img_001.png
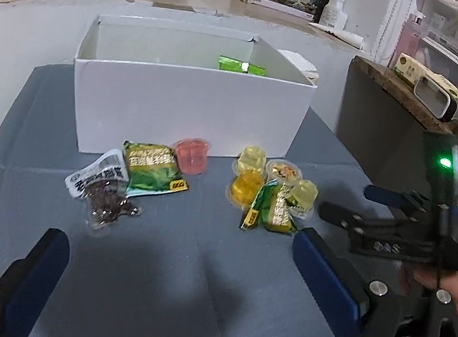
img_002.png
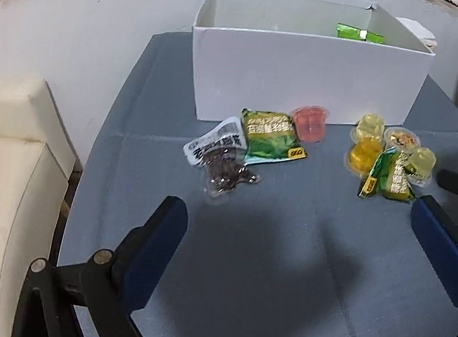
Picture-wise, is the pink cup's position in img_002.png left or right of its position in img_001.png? right
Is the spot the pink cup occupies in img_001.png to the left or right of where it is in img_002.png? left
